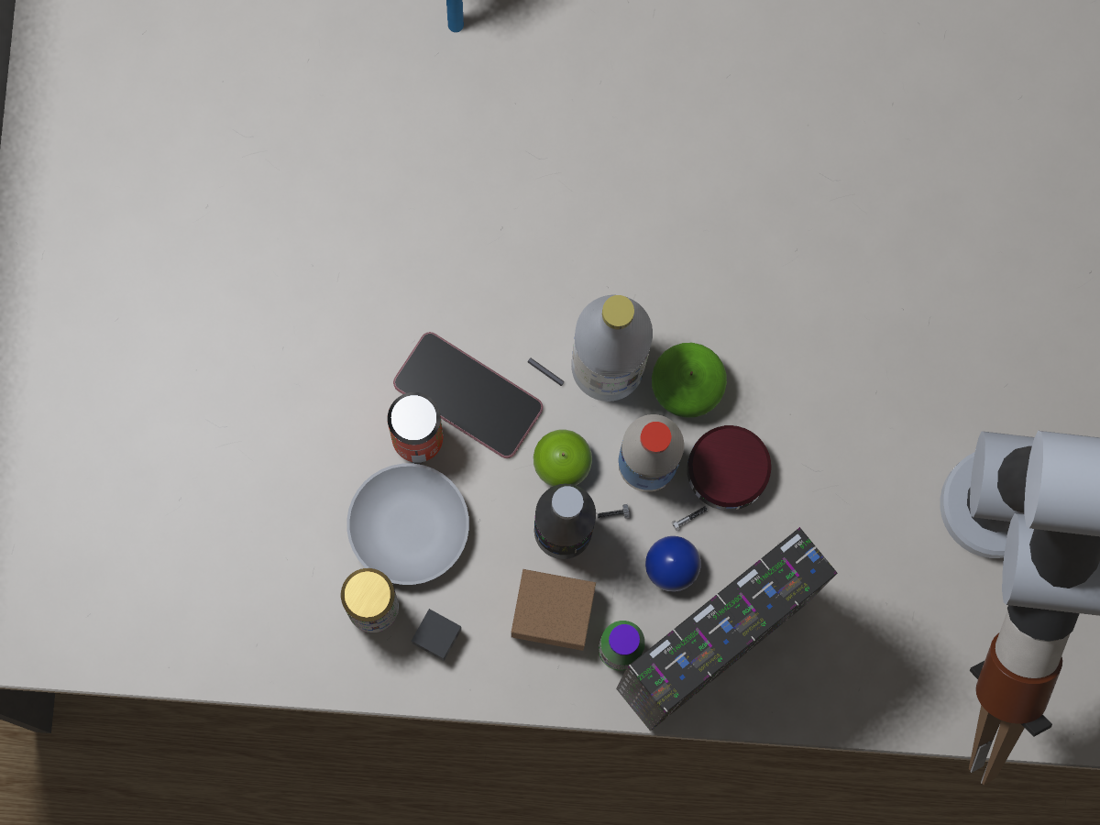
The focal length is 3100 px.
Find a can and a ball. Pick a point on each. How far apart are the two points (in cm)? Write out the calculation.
Can: at (729, 467), depth ≈ 317.3 cm
Ball: at (673, 563), depth ≈ 313.5 cm
Gap in the image plane ≈ 11.2 cm
Depth gap = 317.3 − 313.5 = 3.8 cm
Total distance = √(gap in the image plane² + depth gap²) = √(11.2² + 3.8²) = 11.8 cm
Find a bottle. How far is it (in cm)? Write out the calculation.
Position in the image: (610, 347)
Edge pixels: (573, 338), (647, 357)
Size in pixels = √((647 − 573)² + (357 − 338)²) = 76 px
Actual size ≈ 7.4 cm
Distance from the camera = focal length × actual size ÷ size in pixels = 3100 × 7.4 ÷ 76 = 301.8 cm
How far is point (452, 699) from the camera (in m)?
3.17
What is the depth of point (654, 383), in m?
3.17
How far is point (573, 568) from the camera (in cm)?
319.0
